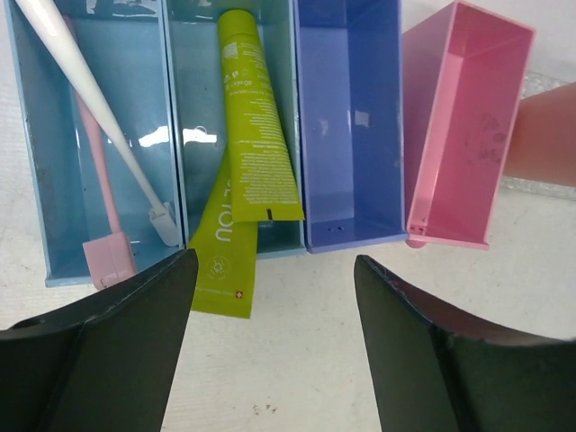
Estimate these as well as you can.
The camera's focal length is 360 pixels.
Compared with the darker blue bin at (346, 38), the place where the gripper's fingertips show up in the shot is lower.
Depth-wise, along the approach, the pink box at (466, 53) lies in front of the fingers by 22.9 centimetres.
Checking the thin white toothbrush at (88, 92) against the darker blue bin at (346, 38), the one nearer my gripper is the thin white toothbrush.
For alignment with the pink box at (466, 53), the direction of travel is right.
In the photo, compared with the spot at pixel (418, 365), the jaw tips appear higher.
